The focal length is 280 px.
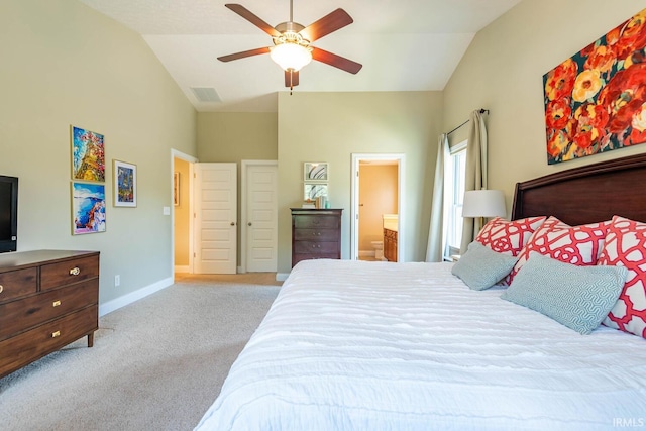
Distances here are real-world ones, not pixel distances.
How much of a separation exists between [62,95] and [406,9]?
11.5 feet

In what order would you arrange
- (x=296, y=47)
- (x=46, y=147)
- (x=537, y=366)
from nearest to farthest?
(x=537, y=366)
(x=296, y=47)
(x=46, y=147)

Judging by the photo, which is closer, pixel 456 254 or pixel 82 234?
pixel 82 234

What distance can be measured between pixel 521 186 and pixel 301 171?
9.82ft

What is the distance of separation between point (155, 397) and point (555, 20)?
3830mm

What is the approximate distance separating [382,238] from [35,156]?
606 centimetres

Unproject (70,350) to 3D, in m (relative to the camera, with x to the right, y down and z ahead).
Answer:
(-2.04, 1.09, 2.29)

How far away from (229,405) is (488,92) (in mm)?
3606

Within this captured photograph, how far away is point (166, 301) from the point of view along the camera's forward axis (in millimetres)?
3582

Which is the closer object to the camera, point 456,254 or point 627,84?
point 627,84

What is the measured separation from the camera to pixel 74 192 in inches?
109

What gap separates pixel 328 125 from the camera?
14.9 feet

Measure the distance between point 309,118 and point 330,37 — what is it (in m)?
1.23

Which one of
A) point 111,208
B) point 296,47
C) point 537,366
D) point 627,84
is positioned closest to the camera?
point 537,366

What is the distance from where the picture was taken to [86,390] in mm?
1812

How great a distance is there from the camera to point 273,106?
5.02 meters

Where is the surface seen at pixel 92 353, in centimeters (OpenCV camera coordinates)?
(-183, 110, 227)

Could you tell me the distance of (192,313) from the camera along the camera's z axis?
317 cm

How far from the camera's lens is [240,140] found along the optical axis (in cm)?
520

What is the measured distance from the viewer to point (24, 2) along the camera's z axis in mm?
2320

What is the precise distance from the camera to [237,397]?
721 mm

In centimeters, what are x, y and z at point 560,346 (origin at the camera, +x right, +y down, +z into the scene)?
(79, 43, 94)

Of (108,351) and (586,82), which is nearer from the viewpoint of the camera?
(586,82)
